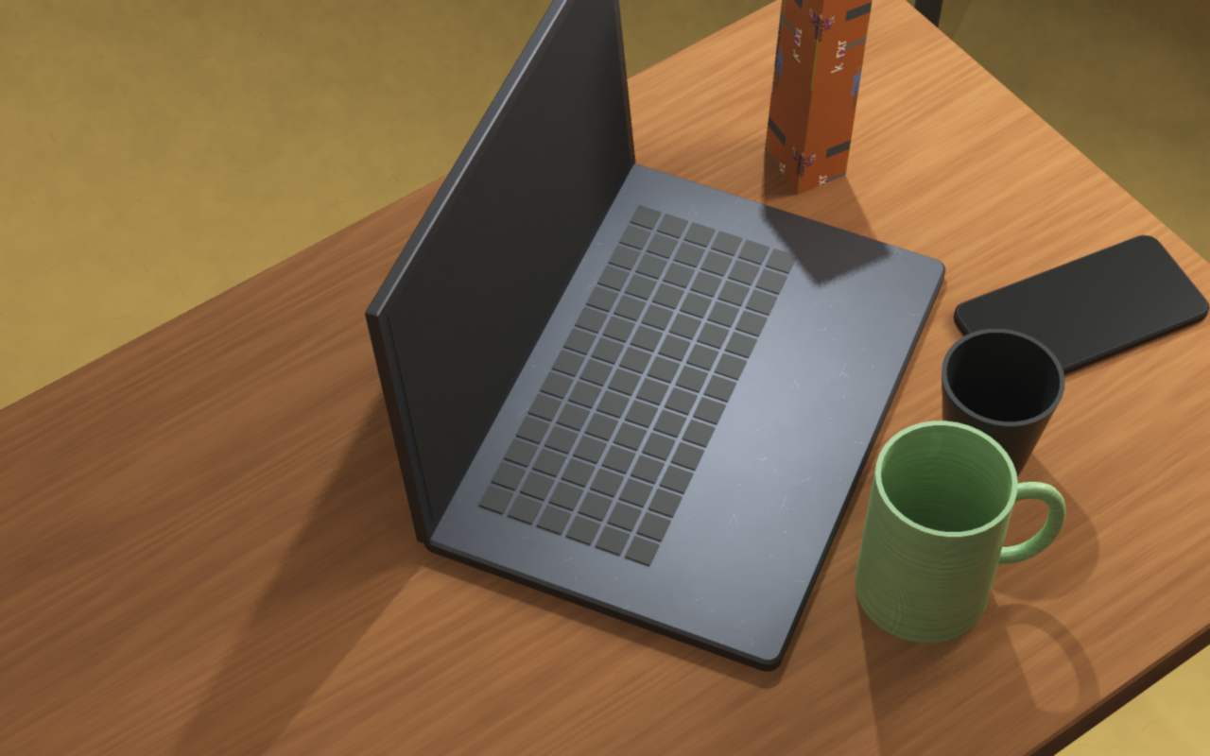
The cup at x=1002, y=388 is at a depth of 1.60m.
The estimated distance from the mug at x=943, y=495 to the surface at x=378, y=560 is 0.34m.
Looking at the surface at x=2, y=7 and the phone at x=1094, y=303, the one further back is the surface at x=2, y=7.
The laptop at x=634, y=364 has a depth from the camera of 1.62m.
The distance from the camera to the mug at x=943, y=495 is 1.53m.
The phone at x=1094, y=303 and the surface at x=2, y=7 are 1.51m apart.
The straight-line distance between the surface at x=399, y=234 and the cup at x=1002, y=388 is 0.41m.
The range from the camera to the surface at x=1045, y=404 is 1.57m.
